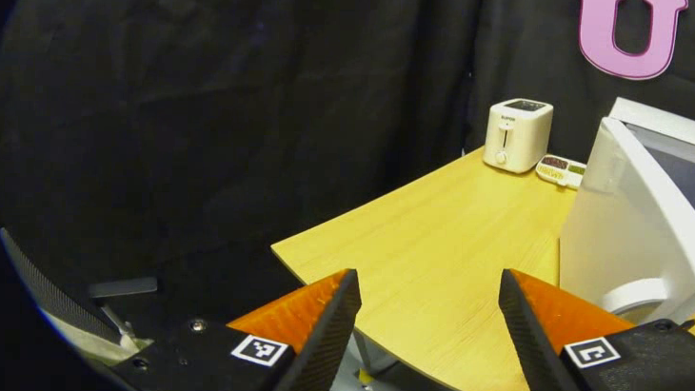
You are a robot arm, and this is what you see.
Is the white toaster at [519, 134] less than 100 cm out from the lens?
Yes.
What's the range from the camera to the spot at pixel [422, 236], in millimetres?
I'd estimate 468 mm.
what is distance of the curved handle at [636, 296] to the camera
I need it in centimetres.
The depth is 11.5 cm.
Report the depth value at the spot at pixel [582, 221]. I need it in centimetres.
Maybe 31.6 cm.
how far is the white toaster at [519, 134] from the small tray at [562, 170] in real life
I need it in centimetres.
Estimated: 16.0 cm.
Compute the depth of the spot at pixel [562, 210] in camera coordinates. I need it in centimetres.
Looks like 48.7 cm.
